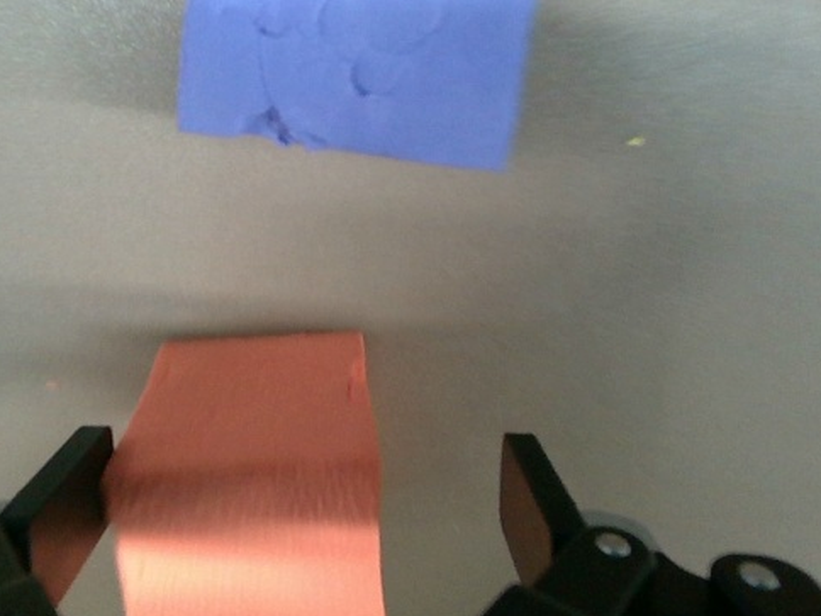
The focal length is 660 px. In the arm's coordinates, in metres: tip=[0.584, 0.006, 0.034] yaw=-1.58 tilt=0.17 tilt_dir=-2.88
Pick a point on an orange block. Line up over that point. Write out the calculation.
Orange block: at (240, 484)
Going straight down, the gripper lands at: (308, 469)
Offset right in the picture ≈ -0.013 m
Offset up in the picture ≈ 0.013 m (measured in the arm's xy plane; from this camera angle, the point appears below the landing spot)
Picture right, in the arm's axes = (cos(yaw), sin(yaw)) = (cos(-1.58), sin(-1.58)) = (-0.009, -1.000)
Picture up, in the arm's axes = (-sin(yaw), cos(yaw)) = (1.000, -0.009)
Move = offset right × picture right + offset up × picture up = -0.013 × (-0.009, -1.000) + 0.013 × (1.000, -0.009) = (0.013, 0.013) m
Target = tip + move = (0.584, 0.006) + (0.013, 0.013) = (0.597, 0.019) m
Length of the move = √(0.013² + 0.013²) = 0.018 m
Lined up before moving (within 0.02 m)? 0.018 < 0.02, so yes
